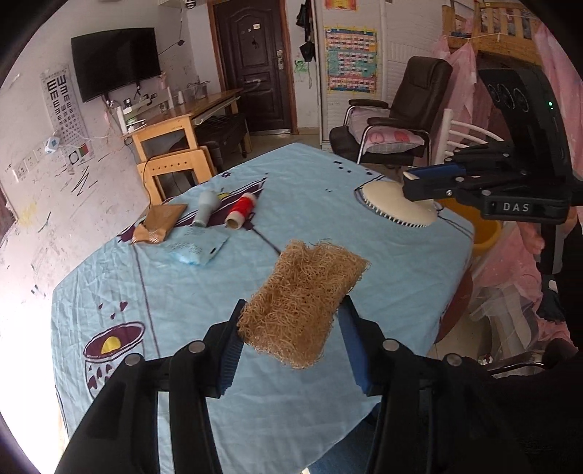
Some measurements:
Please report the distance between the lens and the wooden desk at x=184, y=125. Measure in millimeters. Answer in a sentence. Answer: The range from the camera to the wooden desk at x=184, y=125 is 1172 millimeters.
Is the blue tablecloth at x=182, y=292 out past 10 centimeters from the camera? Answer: yes
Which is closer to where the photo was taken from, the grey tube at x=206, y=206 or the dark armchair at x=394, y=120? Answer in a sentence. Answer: The grey tube at x=206, y=206 and the dark armchair at x=394, y=120 differ in depth, and the closer of them is the grey tube.
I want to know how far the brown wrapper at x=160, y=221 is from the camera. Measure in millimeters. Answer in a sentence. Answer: The camera is separated from the brown wrapper at x=160, y=221 by 280 millimeters.
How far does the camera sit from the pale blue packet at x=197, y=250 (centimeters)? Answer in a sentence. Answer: The pale blue packet at x=197, y=250 sits 23.8 centimeters from the camera.
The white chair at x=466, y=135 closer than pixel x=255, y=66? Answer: yes
